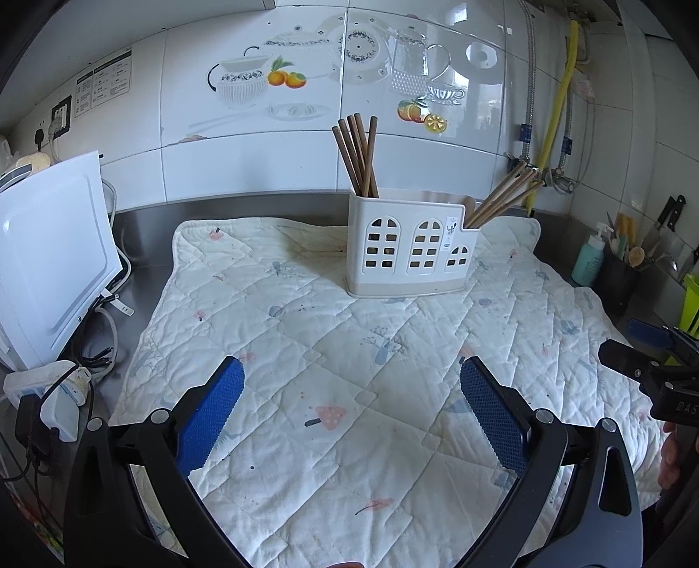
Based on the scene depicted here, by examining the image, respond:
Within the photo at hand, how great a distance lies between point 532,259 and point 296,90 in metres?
0.622

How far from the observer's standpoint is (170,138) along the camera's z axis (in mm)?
346

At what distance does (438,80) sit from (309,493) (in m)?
0.601

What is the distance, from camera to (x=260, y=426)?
7.88 inches

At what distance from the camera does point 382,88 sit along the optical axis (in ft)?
1.224

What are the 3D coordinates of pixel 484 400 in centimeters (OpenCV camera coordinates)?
(5.0, 4.5, 8.6)

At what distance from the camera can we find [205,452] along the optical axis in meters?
0.065

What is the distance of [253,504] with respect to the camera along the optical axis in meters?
0.138

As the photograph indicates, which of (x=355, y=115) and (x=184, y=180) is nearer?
(x=355, y=115)

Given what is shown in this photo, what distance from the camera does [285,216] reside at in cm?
44.7

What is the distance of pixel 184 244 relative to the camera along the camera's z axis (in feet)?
1.359

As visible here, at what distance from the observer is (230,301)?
0.348 m

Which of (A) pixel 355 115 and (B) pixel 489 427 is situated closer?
(B) pixel 489 427

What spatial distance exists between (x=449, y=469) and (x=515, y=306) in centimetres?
29.6

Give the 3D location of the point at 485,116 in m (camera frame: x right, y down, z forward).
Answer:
(0.266, -0.333, 0.417)

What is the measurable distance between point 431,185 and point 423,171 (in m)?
0.033

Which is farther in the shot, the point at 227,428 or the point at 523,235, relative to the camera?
the point at 523,235
